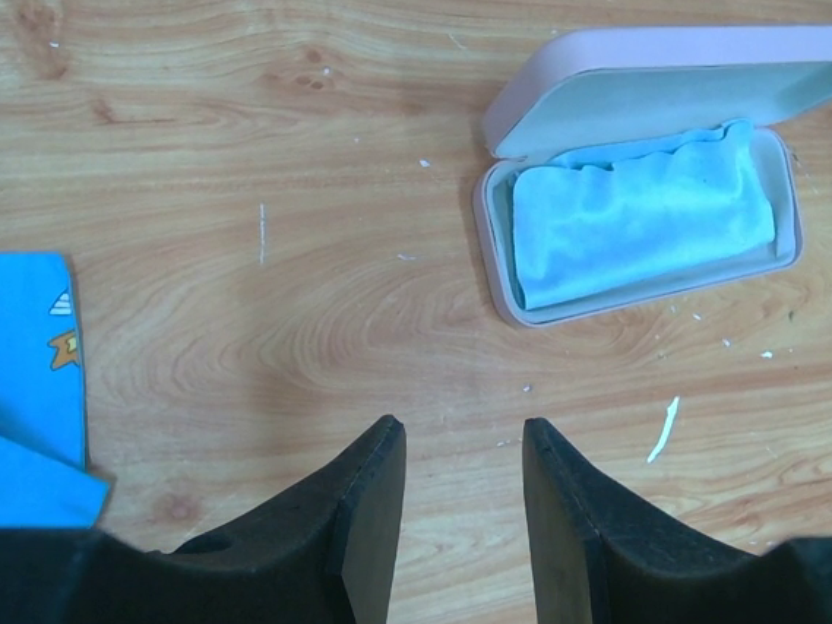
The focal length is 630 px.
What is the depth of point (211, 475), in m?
0.23
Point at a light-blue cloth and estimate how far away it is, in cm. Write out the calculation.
Pixel: (628, 218)
Edge pixels: (620, 145), (653, 277)
Span in the image = √((653 − 620)² + (277 − 145)²) = 136 px
Physical span ≈ 5.9 cm
Depth = focal length × physical span / span in the image = 630 × 5.9 / 136 = 27.3 cm
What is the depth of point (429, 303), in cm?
25.7
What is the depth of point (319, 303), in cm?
24.2
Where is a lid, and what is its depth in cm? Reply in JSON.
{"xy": [619, 85], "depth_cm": 21.5}
